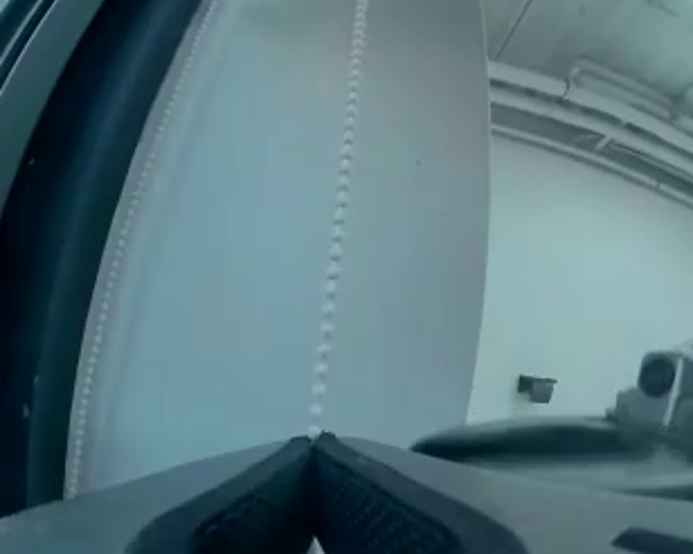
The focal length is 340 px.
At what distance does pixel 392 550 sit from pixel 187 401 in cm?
13.6

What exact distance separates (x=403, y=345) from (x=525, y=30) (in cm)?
205.6

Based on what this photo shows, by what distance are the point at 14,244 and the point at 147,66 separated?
139 millimetres

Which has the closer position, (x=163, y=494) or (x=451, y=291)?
(x=163, y=494)

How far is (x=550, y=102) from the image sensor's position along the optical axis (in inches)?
61.27

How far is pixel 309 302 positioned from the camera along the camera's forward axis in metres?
0.179

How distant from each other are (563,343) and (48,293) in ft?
6.778

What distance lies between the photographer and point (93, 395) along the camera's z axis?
0.159 m

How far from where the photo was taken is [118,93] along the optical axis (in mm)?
163

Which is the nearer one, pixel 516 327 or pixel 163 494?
pixel 163 494

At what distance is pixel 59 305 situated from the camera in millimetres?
142

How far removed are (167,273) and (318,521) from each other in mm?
150

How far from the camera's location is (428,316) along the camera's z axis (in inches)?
7.09

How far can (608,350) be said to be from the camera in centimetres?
169.0

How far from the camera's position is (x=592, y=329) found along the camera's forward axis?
171.1cm

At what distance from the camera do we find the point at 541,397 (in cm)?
155.5

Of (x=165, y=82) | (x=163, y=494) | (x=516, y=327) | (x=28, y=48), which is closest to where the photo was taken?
(x=163, y=494)

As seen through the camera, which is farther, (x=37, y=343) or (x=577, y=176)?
(x=577, y=176)

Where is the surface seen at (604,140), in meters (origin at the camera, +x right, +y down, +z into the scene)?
(1.539, -0.793, 1.726)

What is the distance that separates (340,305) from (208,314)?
73 mm

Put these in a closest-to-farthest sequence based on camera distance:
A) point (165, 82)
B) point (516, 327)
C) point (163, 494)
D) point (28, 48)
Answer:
1. point (163, 494)
2. point (28, 48)
3. point (165, 82)
4. point (516, 327)

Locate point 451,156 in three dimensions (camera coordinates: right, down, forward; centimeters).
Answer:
(6.4, -7.2, 19.8)

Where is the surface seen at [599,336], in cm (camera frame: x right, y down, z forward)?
(142.5, 32.7, 170.4)
